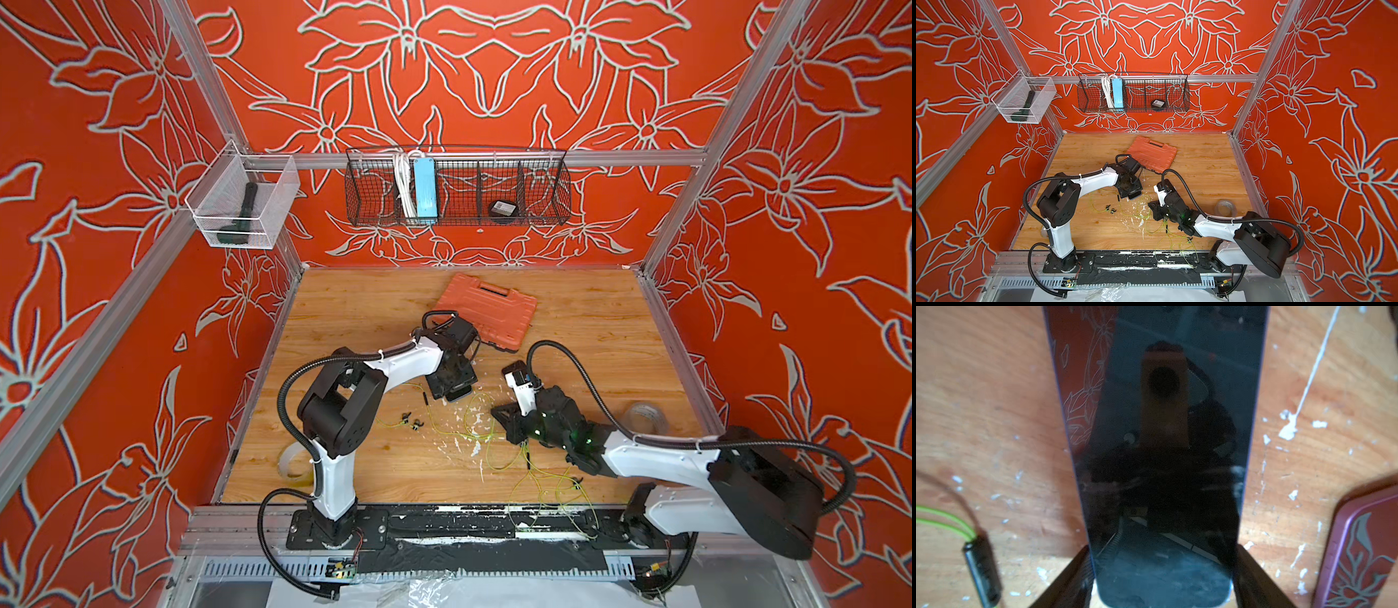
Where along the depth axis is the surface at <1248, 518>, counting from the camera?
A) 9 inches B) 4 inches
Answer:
B)
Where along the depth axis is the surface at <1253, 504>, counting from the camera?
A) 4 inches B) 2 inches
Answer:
A)
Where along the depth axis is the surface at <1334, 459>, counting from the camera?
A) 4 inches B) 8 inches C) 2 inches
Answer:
A)
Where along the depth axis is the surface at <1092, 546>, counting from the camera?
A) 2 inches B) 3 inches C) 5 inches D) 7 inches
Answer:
B)
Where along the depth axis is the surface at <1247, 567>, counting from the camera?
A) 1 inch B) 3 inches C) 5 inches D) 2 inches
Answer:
B)
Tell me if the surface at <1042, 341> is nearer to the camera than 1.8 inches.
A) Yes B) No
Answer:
B)
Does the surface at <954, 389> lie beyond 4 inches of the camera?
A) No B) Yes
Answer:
A)
